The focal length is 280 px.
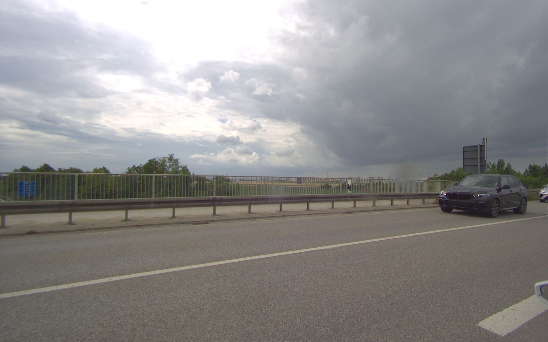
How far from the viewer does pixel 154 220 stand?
7866 millimetres

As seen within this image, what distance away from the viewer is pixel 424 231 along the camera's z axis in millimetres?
7544

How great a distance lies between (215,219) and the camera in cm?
867

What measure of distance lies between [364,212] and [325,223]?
347cm

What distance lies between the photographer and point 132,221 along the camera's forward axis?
7.78 m

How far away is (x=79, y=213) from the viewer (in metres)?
8.75

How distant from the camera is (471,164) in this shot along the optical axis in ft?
101

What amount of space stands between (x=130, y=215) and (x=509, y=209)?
16.7 m

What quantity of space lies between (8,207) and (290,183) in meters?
10.5

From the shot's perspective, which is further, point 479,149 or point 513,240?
point 479,149

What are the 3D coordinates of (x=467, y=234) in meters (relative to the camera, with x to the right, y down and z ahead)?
(4.99, 1.55, 7.34)

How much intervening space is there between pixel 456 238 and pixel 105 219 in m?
9.22

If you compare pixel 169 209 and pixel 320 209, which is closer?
pixel 169 209

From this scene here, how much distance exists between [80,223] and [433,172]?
31.9 metres

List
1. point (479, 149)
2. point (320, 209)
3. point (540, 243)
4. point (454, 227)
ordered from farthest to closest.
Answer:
point (479, 149) > point (320, 209) > point (454, 227) > point (540, 243)

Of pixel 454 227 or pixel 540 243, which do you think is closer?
pixel 540 243

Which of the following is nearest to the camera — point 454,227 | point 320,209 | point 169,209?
point 454,227

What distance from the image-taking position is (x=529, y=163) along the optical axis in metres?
54.8

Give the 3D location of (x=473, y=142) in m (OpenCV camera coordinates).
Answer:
(20.97, -3.17, 29.78)

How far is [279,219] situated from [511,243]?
5782 mm

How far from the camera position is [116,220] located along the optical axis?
305 inches

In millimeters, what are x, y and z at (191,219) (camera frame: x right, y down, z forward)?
(-2519, 1328, 8409)

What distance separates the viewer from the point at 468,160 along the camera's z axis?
30.4 m
